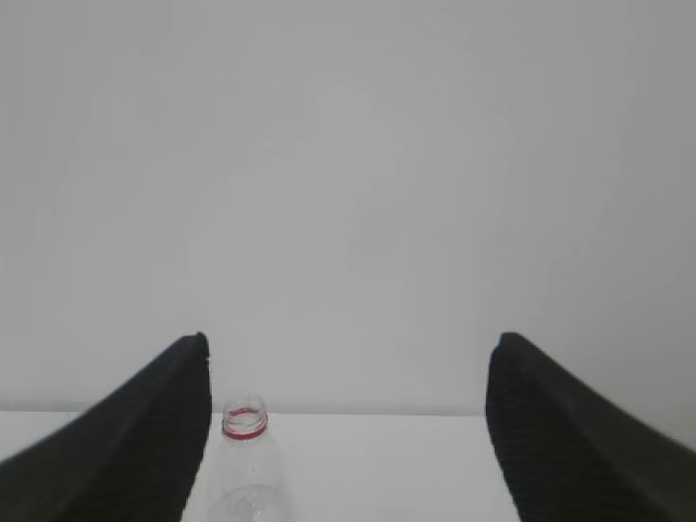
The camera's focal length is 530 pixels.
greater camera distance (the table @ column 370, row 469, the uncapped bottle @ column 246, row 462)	The table.
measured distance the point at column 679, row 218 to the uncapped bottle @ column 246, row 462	54.8 centimeters.
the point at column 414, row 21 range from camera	54.8 centimeters.
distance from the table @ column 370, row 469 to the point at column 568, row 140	43.5 centimeters.
